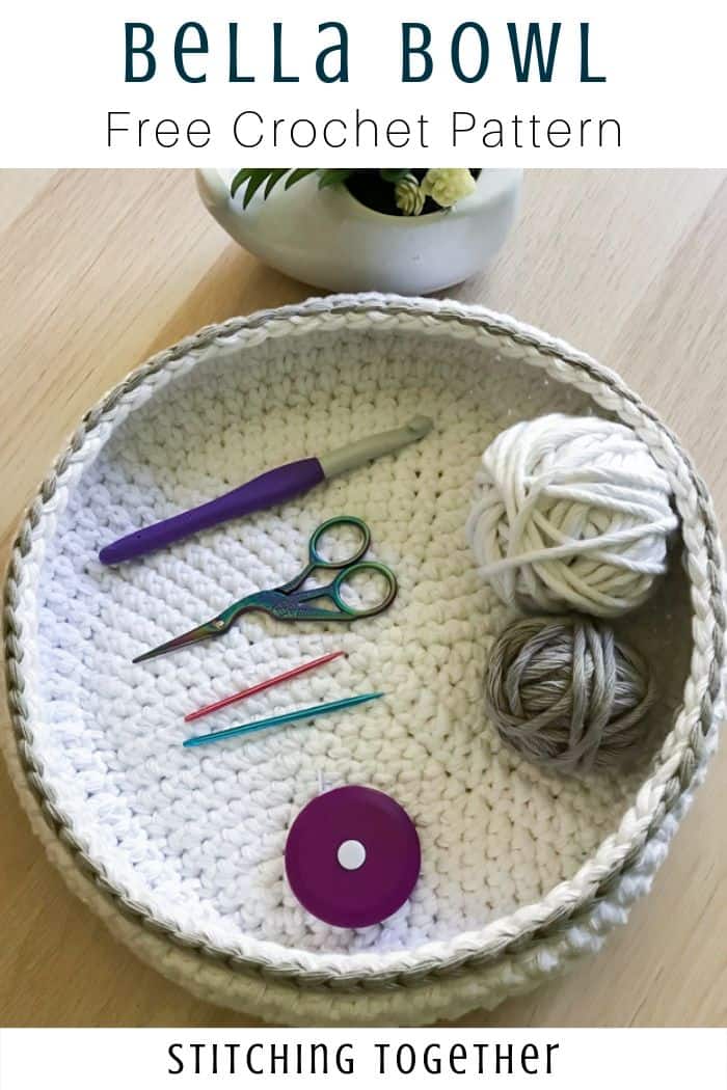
Input: The teal tapestry needle at x=283, y=718 length in inches? Roughly is fine.
Output: 3 inches
Input: I want to know how far the white ceramic planter at x=367, y=234 is from the camera. In inches, please. Roughly is fine.
Output: 28 inches
Input: is the gray yarn ball at x=568, y=692 over 5.2 inches wide
Output: nope
Input: Determine the length of the iridescent scissors at x=299, y=597. In inches, please. Roughly is fine.
Output: 4 inches
Input: Before I do anything, I need to know how wide the white yarn ball at x=570, y=516 is. In inches, please. Roughly is fine.
Output: 3 inches
